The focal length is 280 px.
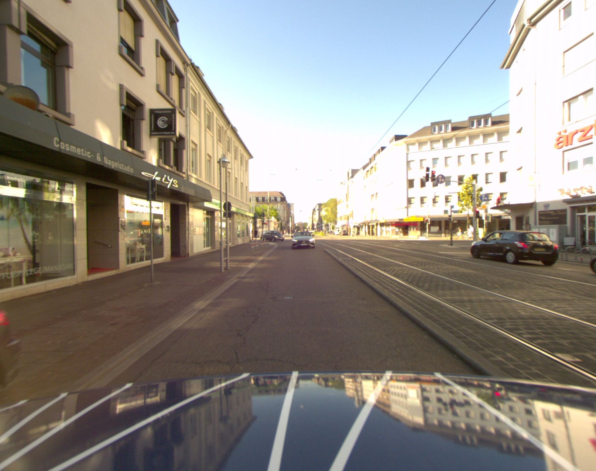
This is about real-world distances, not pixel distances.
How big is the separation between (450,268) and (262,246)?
60.7 ft

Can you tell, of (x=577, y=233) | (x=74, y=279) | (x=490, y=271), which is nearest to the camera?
(x=74, y=279)

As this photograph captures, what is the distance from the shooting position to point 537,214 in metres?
19.5

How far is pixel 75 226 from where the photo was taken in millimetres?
7848

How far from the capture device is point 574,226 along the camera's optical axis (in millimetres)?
17025

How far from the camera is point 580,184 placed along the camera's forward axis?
54.4ft

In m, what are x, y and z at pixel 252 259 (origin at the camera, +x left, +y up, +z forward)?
(2.68, -1.39, 16.08)

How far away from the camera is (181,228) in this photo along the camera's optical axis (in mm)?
15546

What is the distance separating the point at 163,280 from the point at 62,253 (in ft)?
9.19

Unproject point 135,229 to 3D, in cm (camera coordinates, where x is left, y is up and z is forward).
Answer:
(630, 22, 1063)

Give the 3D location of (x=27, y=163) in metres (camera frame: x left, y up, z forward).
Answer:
(6.19, 1.63, 6.22)

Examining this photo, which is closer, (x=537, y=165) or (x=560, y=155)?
(x=560, y=155)

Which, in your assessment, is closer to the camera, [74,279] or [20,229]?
[20,229]

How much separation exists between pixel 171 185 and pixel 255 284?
5274mm

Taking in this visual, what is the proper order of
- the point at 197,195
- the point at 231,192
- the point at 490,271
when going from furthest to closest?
the point at 231,192 → the point at 197,195 → the point at 490,271

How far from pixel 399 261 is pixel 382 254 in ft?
13.3

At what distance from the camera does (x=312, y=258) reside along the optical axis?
16.5 meters

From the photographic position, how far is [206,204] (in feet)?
54.9

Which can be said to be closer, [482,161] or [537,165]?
[537,165]

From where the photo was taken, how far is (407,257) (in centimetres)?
1552

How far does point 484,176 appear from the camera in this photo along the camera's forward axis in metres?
42.0

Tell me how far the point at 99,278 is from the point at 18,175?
3.52 m

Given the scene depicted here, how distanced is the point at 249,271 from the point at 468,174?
143ft
